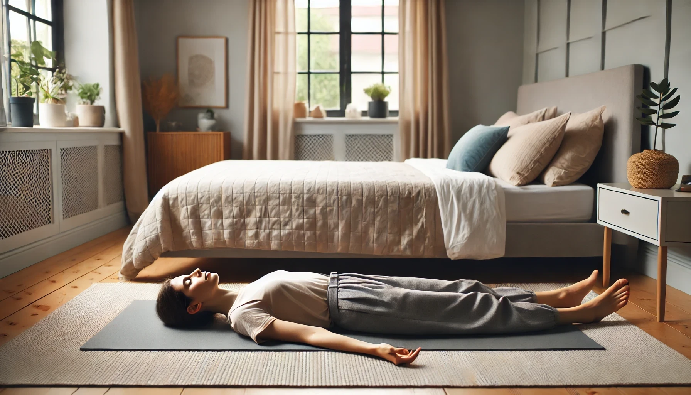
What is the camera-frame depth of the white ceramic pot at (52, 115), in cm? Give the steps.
Opposite edges: (38, 115), (66, 115)
True size across the view ~ 19.5 cm
Size in the image = 66 - 38 = 28 px
Focal length ~ 530 px
Distance from the camera = focal length * true size / size in the image = 530 * 19.5 / 28 = 369.1 cm
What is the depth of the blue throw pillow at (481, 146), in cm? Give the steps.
Opposite edges: (446, 167), (509, 126)
True size across the view ~ 45.6 cm
Size in the image = sqrt((509 - 446)**2 + (167 - 126)**2) = 75 px
Distance from the camera = focal length * true size / size in the image = 530 * 45.6 / 75 = 322.2 cm
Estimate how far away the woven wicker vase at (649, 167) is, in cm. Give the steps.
Opposite edges: (626, 168), (679, 168)
True size across the view ~ 24.0 cm
Size in the image = 679 - 626 = 53 px
Distance from the camera = focal length * true size / size in the image = 530 * 24.0 / 53 = 240.0 cm
